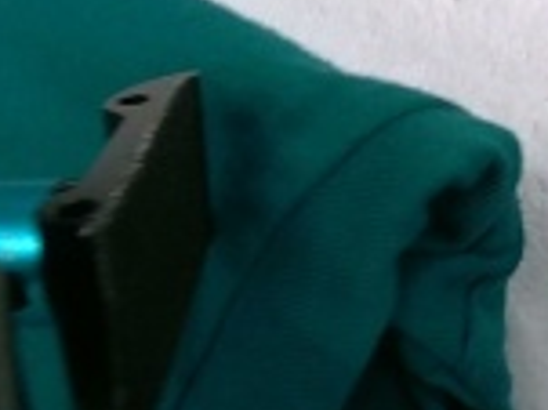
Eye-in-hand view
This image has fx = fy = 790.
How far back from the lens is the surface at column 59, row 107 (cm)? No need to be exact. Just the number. 14
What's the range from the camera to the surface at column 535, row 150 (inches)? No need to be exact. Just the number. 5
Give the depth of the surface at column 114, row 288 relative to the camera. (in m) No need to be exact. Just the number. 0.08
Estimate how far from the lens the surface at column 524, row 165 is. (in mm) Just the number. 117
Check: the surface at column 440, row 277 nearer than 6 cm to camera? no
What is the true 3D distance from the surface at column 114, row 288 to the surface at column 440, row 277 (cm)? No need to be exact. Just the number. 4
